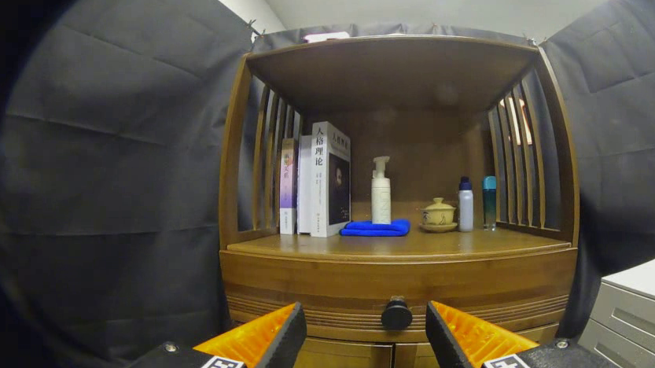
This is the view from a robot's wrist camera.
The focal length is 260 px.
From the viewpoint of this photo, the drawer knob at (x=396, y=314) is 9.9 in away.
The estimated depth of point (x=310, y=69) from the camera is 18.1 in.
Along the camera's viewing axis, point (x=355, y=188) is 27.1 in out.
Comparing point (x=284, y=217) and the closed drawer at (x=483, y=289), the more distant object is point (x=284, y=217).
